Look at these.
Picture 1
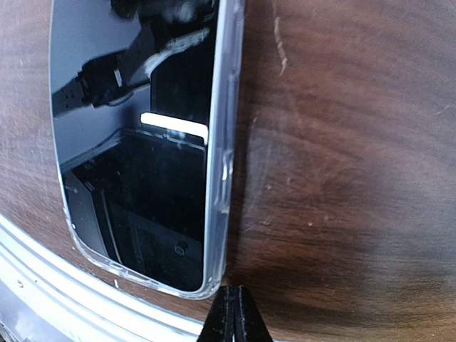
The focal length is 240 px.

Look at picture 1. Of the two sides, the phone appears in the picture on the left.
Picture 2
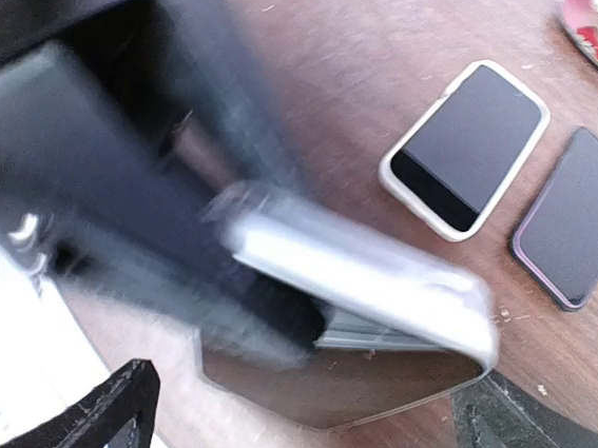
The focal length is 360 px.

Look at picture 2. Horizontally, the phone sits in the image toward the right.
